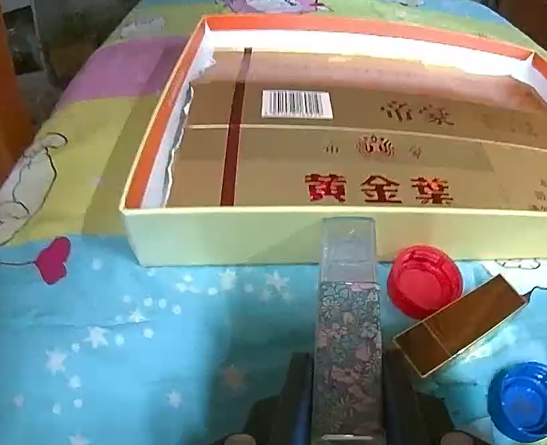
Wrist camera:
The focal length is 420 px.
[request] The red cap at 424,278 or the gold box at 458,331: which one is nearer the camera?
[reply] the gold box
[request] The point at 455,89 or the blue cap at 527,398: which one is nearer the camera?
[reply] the blue cap at 527,398
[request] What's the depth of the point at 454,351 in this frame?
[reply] about 12.8 centimetres
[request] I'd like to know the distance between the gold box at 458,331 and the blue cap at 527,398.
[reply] about 4.0 centimetres
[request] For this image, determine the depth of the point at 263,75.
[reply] about 28.4 centimetres
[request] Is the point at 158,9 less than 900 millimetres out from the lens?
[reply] yes
